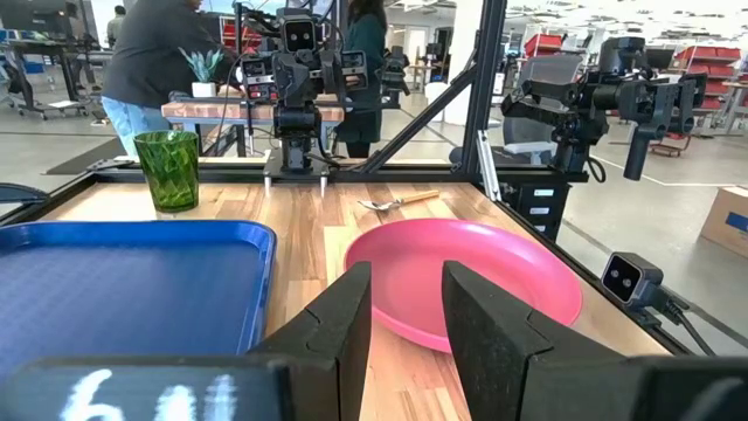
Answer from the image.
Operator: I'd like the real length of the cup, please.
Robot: I'd put the cup at 5 inches.
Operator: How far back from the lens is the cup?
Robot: 22 inches or so.
